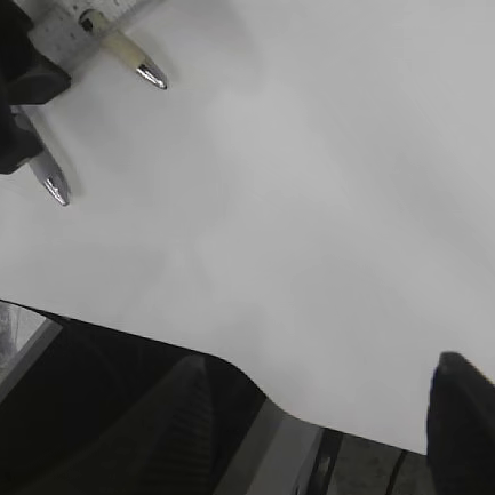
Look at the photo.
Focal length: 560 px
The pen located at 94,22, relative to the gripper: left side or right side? left
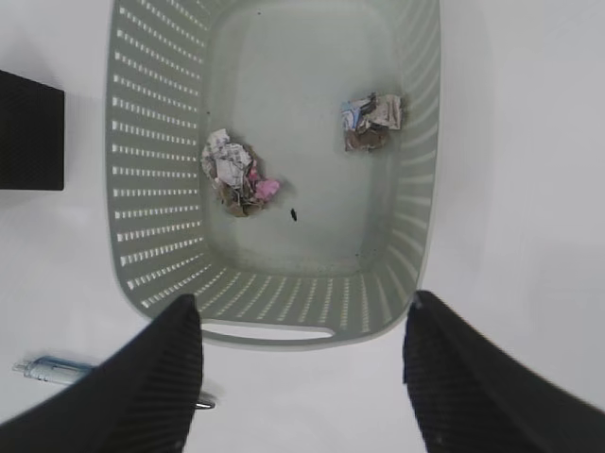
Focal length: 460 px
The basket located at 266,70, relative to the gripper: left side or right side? left
